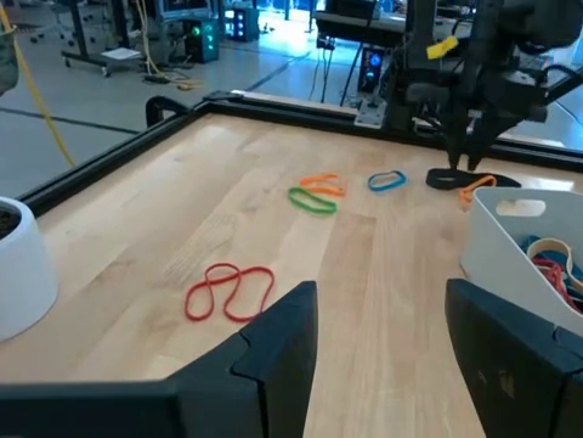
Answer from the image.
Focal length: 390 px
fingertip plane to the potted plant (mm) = 135
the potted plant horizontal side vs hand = left
